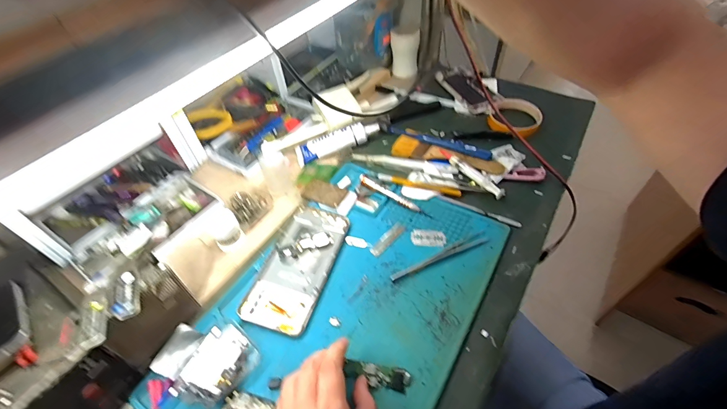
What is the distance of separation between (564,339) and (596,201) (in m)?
0.455

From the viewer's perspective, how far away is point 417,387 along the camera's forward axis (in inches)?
12.91

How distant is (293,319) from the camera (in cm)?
37.6

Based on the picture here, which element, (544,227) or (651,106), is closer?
(651,106)

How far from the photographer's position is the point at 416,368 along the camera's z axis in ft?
1.112

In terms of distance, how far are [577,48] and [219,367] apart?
0.407 m

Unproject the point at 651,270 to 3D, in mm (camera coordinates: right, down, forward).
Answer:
(796, 183, 972)

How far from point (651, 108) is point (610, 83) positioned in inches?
1.22

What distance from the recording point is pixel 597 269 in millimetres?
1072

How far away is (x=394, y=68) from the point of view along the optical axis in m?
0.699

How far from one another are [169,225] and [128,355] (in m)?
0.189

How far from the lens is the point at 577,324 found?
1.112m

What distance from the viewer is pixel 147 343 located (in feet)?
1.135

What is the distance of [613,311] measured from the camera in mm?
1106

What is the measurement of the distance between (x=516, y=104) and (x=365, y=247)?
377 mm

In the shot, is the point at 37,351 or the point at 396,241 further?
the point at 396,241

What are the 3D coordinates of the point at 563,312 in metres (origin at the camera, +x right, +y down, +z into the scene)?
(0.646, 0.346, 1.131)

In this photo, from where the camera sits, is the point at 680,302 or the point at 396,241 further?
the point at 680,302

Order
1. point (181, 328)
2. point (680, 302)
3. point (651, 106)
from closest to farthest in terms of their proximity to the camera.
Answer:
point (651, 106)
point (181, 328)
point (680, 302)

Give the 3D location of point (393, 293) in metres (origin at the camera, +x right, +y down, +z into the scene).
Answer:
(0.034, 0.100, 0.394)

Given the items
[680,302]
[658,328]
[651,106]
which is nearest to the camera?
[651,106]

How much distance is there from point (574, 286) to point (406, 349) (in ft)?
3.263

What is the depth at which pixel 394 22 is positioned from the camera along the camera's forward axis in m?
0.663
